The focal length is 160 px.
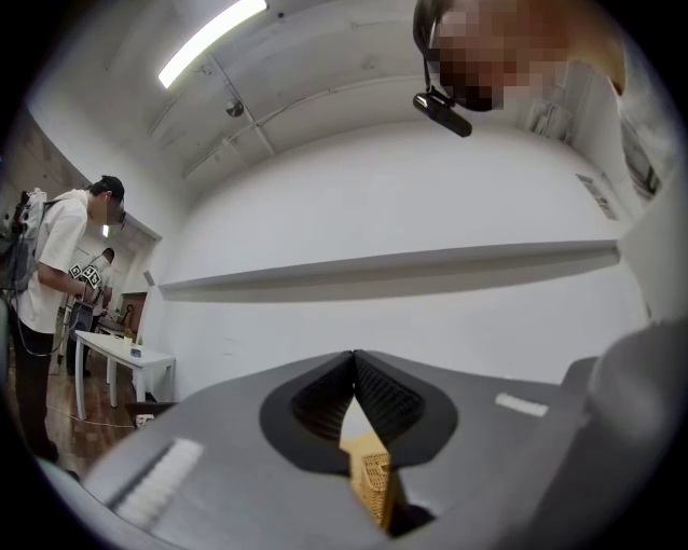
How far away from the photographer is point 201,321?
1.05m

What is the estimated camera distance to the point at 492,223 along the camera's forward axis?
60.7cm

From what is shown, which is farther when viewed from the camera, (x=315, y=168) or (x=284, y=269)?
(x=315, y=168)

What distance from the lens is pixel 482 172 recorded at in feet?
2.46

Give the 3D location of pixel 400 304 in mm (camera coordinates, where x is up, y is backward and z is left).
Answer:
(-141, -740, -268)

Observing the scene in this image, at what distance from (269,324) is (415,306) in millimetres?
804

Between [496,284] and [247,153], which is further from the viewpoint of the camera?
[247,153]

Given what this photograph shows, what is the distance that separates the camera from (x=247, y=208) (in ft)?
3.99

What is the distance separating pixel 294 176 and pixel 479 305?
154.4 cm

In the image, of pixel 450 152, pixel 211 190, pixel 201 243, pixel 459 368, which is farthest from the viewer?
pixel 211 190

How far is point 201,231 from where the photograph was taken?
1.37 metres

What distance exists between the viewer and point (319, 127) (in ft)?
4.39

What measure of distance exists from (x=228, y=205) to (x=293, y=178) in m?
0.80

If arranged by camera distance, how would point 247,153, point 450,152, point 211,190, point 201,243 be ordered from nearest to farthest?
1. point 450,152
2. point 201,243
3. point 247,153
4. point 211,190

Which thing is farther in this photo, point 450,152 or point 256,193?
point 256,193

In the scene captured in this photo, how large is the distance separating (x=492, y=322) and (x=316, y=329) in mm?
855

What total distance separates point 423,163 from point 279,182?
1.14 meters

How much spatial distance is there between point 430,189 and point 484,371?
0.96 m

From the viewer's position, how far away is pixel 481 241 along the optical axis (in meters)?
0.59

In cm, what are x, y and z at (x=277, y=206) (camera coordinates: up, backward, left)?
(49.7, -108.2, 48.2)

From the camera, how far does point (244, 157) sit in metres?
1.55

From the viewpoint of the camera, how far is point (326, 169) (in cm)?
112.0

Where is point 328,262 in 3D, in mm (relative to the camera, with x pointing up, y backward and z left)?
(59, -769, 75)
